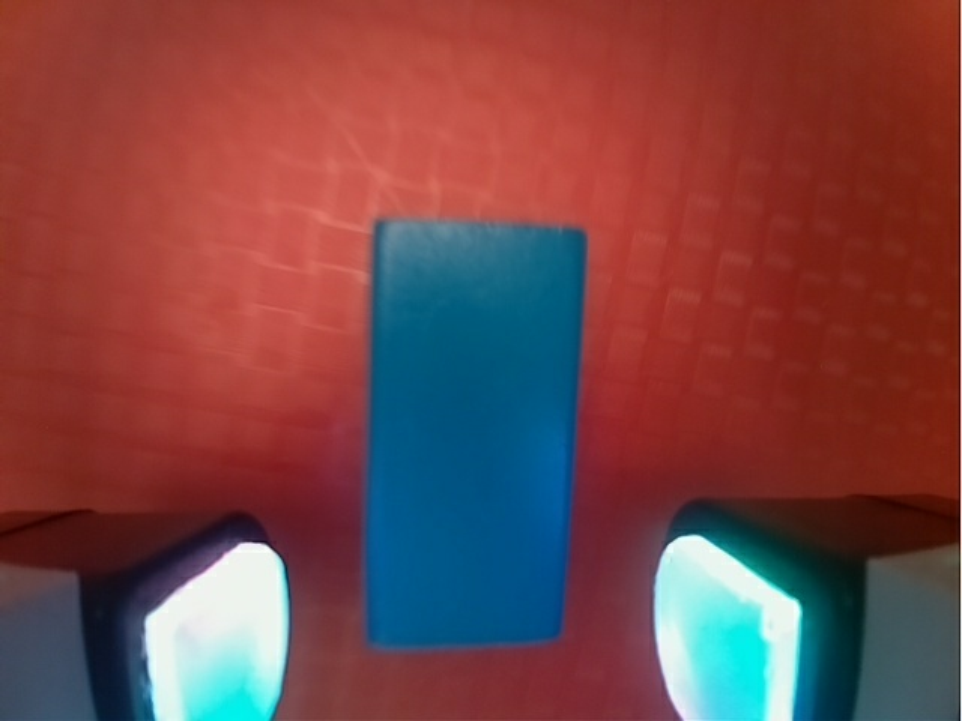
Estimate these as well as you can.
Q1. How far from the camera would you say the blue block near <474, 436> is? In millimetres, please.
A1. 67

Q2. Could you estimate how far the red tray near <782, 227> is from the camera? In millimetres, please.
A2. 85

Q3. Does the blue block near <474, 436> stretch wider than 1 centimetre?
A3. Yes.

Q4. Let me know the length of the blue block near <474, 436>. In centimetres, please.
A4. 5.9

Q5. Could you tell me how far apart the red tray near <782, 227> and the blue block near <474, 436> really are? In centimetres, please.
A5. 6.8

